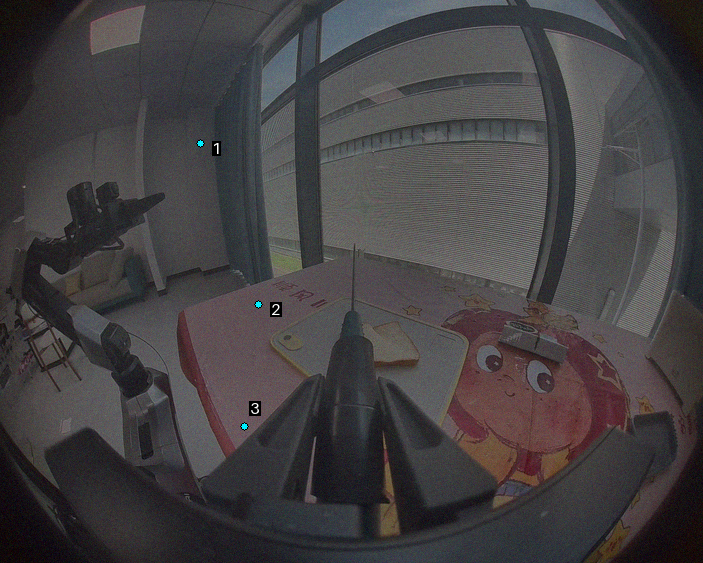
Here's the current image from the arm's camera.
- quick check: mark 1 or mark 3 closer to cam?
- mark 3
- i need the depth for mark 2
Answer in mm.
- 394 millimeters
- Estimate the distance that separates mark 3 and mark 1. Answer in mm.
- 3436 millimeters
